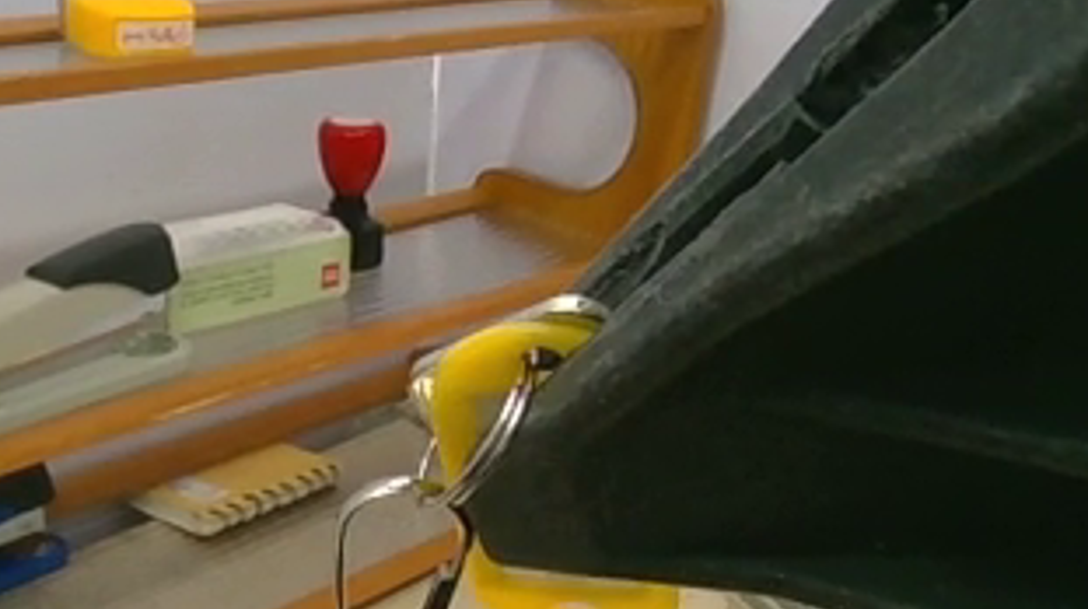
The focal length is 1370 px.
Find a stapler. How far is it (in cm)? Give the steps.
Position in the image: (71, 330)
Opposite edges: (12, 285), (55, 414)
Apparent size = √((55 − 12)² + (414 − 285)²) = 136 px
Physical size ≈ 5.3 cm
Distance = focal length × physical size / apparent size = 1370 × 5.3 / 136 = 53.4 cm
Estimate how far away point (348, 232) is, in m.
0.68
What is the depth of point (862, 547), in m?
0.11
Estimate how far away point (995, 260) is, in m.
0.09
